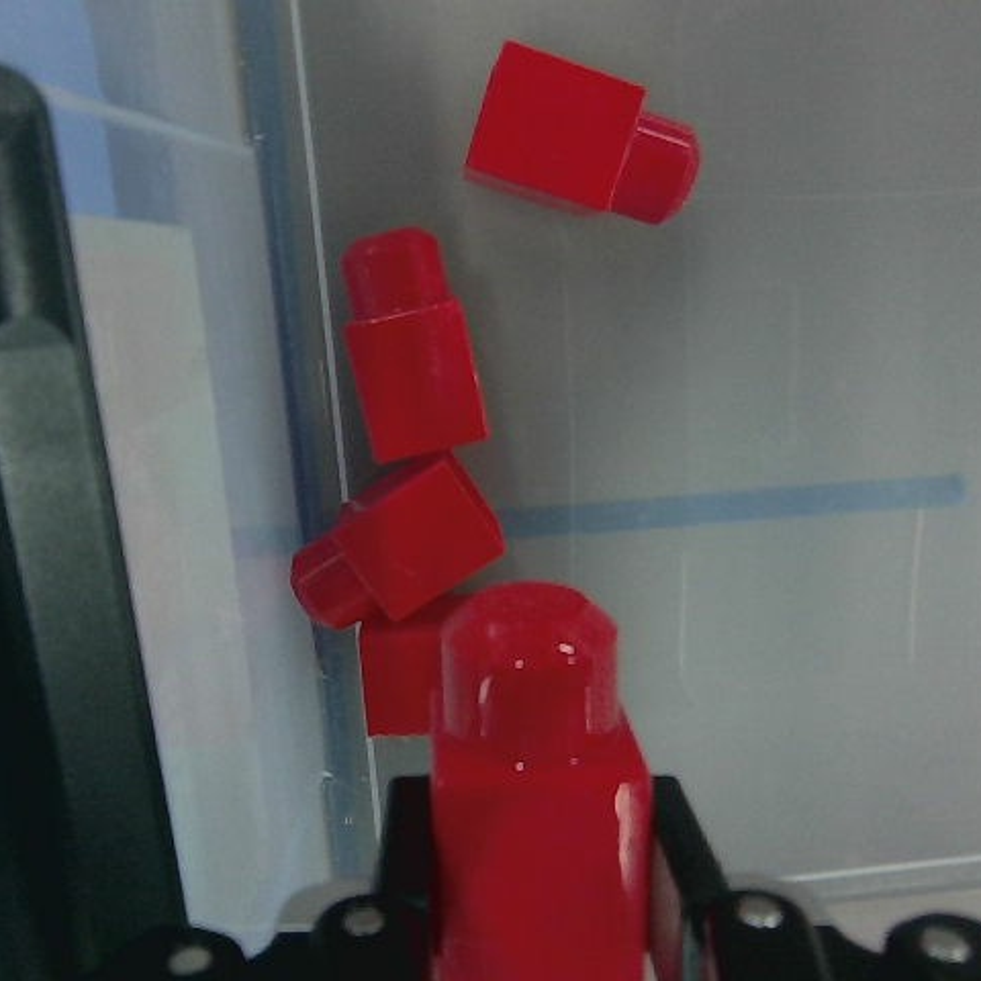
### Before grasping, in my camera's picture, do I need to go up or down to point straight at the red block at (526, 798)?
The answer is up.

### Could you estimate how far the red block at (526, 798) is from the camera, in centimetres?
It's 13.6 cm away.

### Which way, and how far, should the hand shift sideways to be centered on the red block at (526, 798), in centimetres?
About 0.3 cm to the left, I think.

